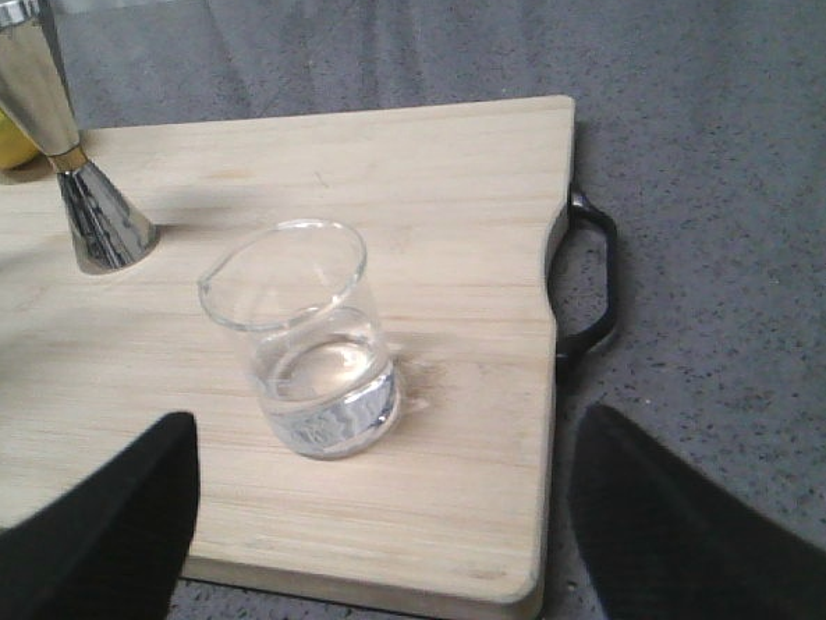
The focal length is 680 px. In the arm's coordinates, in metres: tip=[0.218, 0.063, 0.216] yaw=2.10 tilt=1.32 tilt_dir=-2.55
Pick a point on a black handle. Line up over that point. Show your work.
Black handle: at (594, 287)
Going straight down, the gripper lands: below the image
Offset right in the image ≈ 0.061 m
Offset up in the image ≈ 0.143 m
Image right, in the arm's axes = (cos(yaw), sin(yaw)) = (cos(2.10), sin(2.10)) = (-0.505, 0.863)
Image up, in the arm's axes = (-sin(yaw), cos(yaw)) = (-0.863, -0.505)
Move = offset right * image right + offset up * image up = 0.061 * (-0.505, 0.863) + 0.143 * (-0.863, -0.505) = (-0.154, -0.020) m
Goal = tip + move = (0.218, 0.063) + (-0.154, -0.020) = (0.064, 0.043) m
Distance to move = sqrt((-0.154)^2 + (-0.020)^2) = 0.155 m
Lined up before the move (within 0.02 m)? 0.155 >= 0.02, so no
